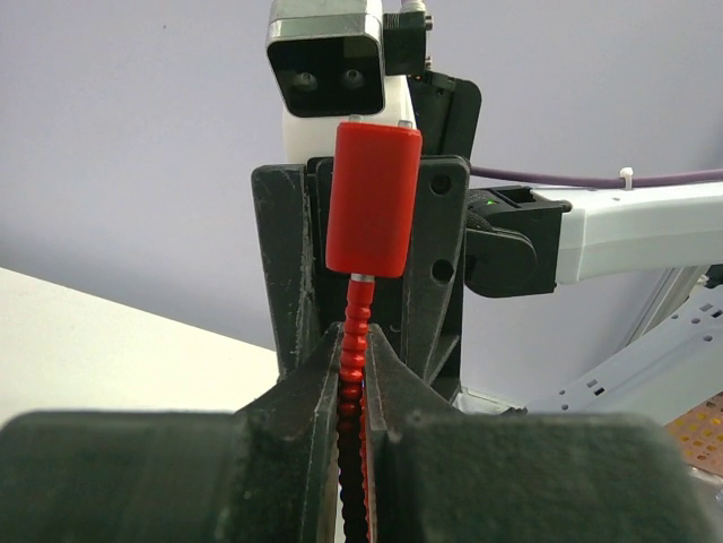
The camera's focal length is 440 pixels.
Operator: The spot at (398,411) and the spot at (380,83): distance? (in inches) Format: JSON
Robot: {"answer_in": 5.1}
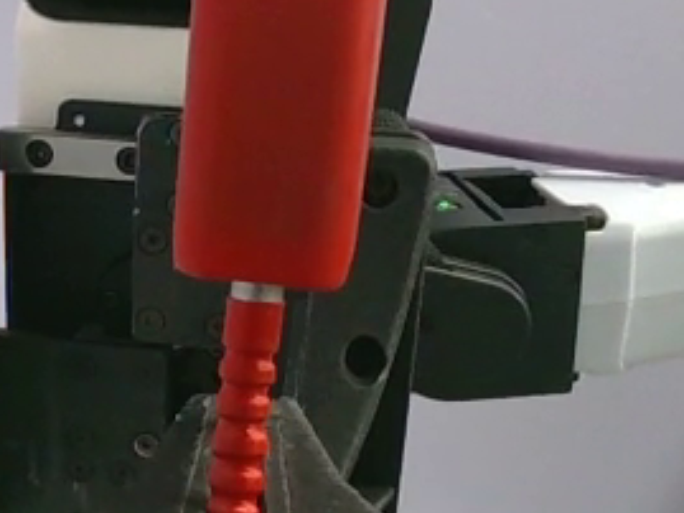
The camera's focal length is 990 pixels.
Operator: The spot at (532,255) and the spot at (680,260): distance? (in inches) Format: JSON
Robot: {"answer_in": 2.0}
